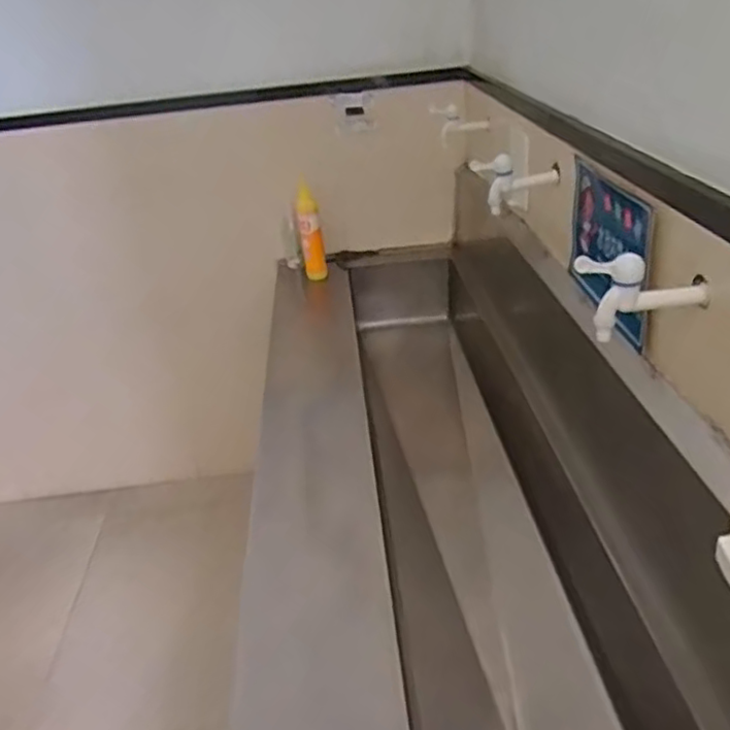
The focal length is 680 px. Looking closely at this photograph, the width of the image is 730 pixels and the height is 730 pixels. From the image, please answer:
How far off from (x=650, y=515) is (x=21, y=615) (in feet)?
5.511

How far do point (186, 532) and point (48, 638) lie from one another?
511 mm

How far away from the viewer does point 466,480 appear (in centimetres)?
148.0

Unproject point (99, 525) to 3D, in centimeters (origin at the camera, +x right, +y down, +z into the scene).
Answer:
(-86.5, 52.2, 221.9)

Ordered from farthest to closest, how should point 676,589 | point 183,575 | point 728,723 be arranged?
point 183,575
point 676,589
point 728,723

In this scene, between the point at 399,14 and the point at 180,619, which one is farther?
the point at 180,619

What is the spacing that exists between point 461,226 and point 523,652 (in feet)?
3.801

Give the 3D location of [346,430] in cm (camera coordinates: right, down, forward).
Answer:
(-3.2, 11.7, 121.4)

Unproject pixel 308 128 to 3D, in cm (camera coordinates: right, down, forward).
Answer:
(-15.3, -64.4, 185.5)

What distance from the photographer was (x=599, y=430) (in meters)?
1.098

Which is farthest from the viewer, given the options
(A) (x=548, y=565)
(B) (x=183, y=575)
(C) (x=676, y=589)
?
(B) (x=183, y=575)

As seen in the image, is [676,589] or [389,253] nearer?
[676,589]

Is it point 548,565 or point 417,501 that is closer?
point 548,565

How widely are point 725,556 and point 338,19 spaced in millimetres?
1618

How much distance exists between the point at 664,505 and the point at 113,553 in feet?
5.564

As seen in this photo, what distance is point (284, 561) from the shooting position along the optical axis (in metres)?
0.939

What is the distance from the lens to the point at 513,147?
4.348 ft

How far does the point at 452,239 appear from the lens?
190.3 cm

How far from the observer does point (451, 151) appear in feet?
5.889

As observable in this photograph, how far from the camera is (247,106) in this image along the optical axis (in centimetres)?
197.9

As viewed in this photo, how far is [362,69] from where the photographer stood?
6.040 ft

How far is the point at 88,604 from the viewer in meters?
1.843

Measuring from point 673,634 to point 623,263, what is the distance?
498 millimetres
